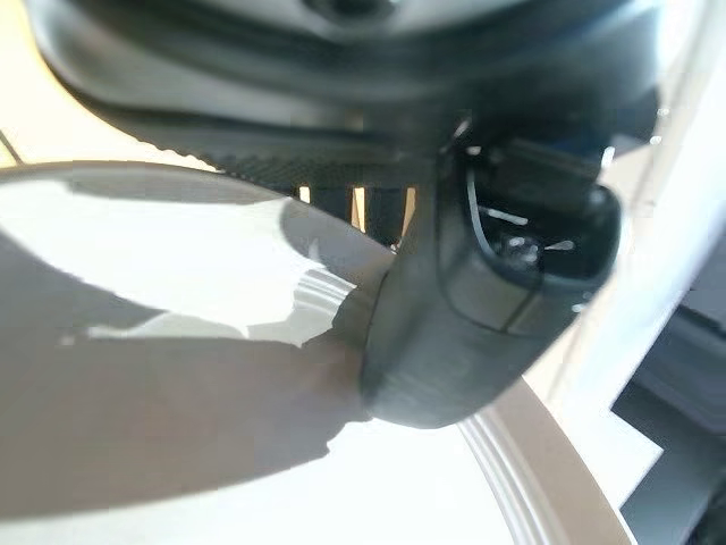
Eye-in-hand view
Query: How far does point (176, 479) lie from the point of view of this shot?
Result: ~8.9 cm
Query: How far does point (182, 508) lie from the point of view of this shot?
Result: ~8.7 cm
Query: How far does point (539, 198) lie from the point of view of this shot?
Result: ~5.5 cm
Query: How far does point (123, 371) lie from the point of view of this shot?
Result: ~9.5 cm
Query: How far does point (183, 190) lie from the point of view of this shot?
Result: ~9.2 cm
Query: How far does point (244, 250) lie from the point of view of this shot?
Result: ~10.6 cm
